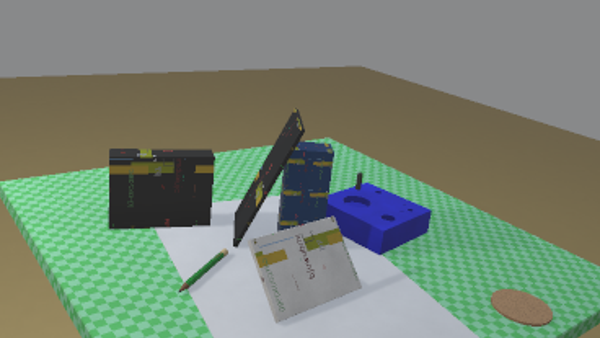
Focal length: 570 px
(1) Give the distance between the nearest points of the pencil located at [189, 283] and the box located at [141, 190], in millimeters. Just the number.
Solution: 97
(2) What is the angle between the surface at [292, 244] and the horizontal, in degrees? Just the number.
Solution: 47
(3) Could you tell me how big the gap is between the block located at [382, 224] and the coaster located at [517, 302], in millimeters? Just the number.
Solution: 182
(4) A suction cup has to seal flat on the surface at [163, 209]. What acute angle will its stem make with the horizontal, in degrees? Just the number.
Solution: 0
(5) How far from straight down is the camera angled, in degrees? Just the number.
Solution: 69
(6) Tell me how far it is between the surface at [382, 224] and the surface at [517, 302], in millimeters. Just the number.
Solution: 243
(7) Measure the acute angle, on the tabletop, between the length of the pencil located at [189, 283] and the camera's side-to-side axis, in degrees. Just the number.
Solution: 68
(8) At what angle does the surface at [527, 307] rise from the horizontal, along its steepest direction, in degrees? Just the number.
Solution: 0
